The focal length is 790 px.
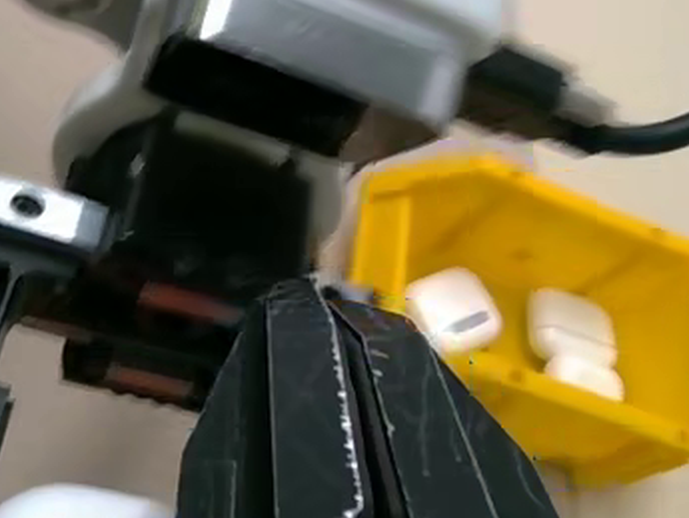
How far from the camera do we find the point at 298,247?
0.144m

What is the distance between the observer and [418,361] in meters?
0.074

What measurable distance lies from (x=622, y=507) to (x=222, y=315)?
13.26 inches

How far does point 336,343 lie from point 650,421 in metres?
0.325

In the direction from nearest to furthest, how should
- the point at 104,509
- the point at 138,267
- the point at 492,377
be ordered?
1. the point at 104,509
2. the point at 138,267
3. the point at 492,377

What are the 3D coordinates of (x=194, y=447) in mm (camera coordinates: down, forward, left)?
(16, 66, 13)

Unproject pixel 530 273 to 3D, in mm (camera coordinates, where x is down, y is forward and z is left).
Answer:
(8, 428, -97)

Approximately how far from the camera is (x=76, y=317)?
5.64 inches

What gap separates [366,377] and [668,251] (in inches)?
14.95

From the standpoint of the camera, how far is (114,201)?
138 mm

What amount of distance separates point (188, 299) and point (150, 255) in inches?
0.43

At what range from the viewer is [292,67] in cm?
10.5

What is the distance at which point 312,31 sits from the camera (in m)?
0.105

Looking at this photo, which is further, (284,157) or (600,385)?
(600,385)

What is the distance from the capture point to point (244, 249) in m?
0.138

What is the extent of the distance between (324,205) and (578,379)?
0.285 m

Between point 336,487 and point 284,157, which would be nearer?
point 336,487

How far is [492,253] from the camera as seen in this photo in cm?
41.5

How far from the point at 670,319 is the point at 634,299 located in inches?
0.85

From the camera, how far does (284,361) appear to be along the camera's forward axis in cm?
7.0

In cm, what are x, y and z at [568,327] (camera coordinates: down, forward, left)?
(3.5, 41.8, -11.5)

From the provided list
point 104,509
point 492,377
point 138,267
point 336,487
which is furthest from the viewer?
point 492,377

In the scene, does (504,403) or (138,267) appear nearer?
(138,267)
